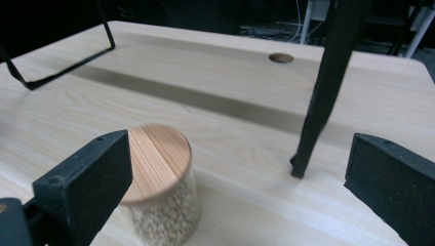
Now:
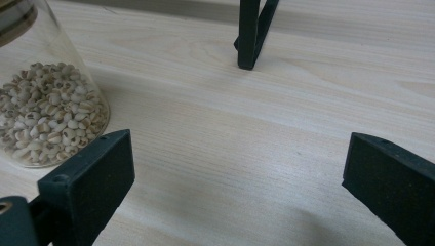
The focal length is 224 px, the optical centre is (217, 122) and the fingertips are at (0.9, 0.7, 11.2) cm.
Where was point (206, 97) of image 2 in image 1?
[269, 202]
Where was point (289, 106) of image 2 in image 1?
[333, 216]
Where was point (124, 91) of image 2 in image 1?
[208, 190]
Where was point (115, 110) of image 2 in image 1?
[204, 206]
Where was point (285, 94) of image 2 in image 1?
[329, 205]
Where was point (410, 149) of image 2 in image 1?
out of view
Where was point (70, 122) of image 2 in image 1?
[183, 223]
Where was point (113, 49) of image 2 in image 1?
[194, 148]
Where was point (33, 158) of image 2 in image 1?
out of view
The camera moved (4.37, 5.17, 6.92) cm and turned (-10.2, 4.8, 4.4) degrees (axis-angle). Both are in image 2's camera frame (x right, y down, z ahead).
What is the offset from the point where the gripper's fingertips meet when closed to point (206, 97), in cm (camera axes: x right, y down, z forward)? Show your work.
In image 1: (269, 202)
Lens distortion: small
Without the rotation = (269, 202) rotated by (10.2, -4.8, -4.4) degrees = (252, 155)
Shift in y = 155 - 97 = 58 px
Pixels from centre = 155 - 122 = 33 px
Depth = (focal length * move down - pixels from centre * move ahead) / shift = (224 * 5.17 - 33 * 6.92) / 58 = (1158.08 - 228.36) / 58 = 929.72 / 58 = 16.0 cm
Right of the camera = (x - centre x) * depth / focal length = (206 - 217) * 16.0 / 224 = -0.8 cm
Down from the camera = (y - centre y) * depth / focal length = (97 - 122) * 16.0 / 224 = -1.8 cm
Offset = (right, down, depth) - fingertips = (-0.8, -1.8, 16.0) - (0.9, 0.7, 11.2) = (-1.7, -2.5, 4.8) cm
If I closed now, would that point be between the fingertips? no
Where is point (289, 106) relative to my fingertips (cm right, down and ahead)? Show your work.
In image 1: (333, 216)
Lens distortion: small
Without the rotation = (333, 216) rotated by (10.2, -4.8, -4.4) degrees = (310, 162)
Shift in y = 162 - 106 = 56 px
Pixels from centre = 162 - 122 = 40 px
Depth = (focal length * move down - pixels from centre * move ahead) / shift = (224 * 5.17 - 40 * 6.92) / 56 = (1158.08 - 276.8) / 56 = 881.28 / 56 = 15.7 cm
Right of the camera = (x - centre x) * depth / focal length = (289 - 217) * 15.7 / 224 = 5.0 cm
Down from the camera = (y - centre y) * depth / focal length = (106 - 122) * 15.7 / 224 = -1.1 cm
Offset = (right, down, depth) - fingertips = (5.0, -1.1, 15.7) - (0.9, 0.7, 11.2) = (4.1, -1.8, 4.5) cm
If I closed now, would that point be between the fingertips? no
